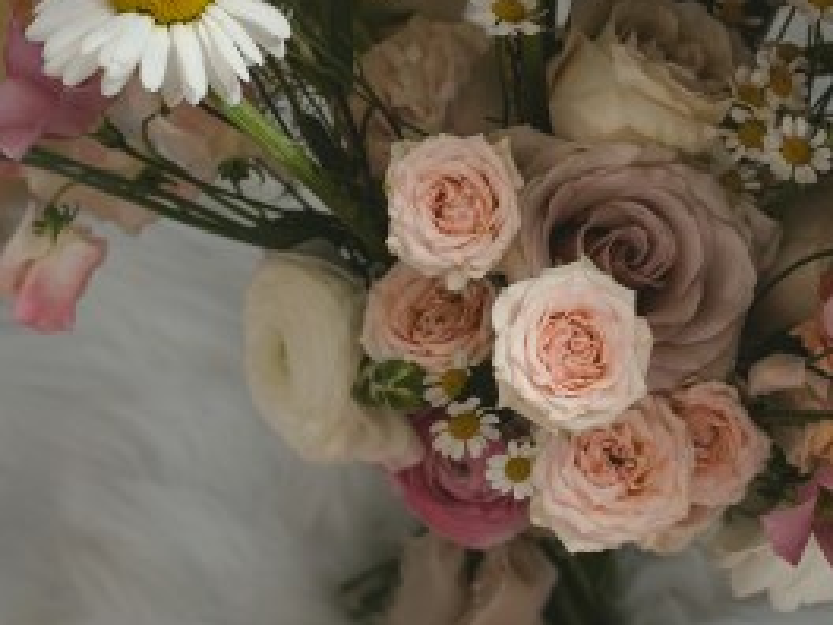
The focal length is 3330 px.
Comparing the cream rose near x=317, y=364 with the chamomile flower near x=165, y=11, the nearer to the camera is the chamomile flower.
The camera sees the dusty pink rose near x=648, y=244 at a depth of 85.5 cm.
The camera's distance to pixel x=692, y=238 comes out to 85.5 cm.
In this image, the depth of pixel x=496, y=607 is roughly 106.6 cm.
Pixel x=588, y=219 has a depth from the camera of 85.6 cm.
The distance between the lens and pixel x=679, y=228 is 85.7 cm.
The direct distance between the cream rose near x=317, y=364 and the chamomile flower near x=165, y=11 works out to 17.1 cm.
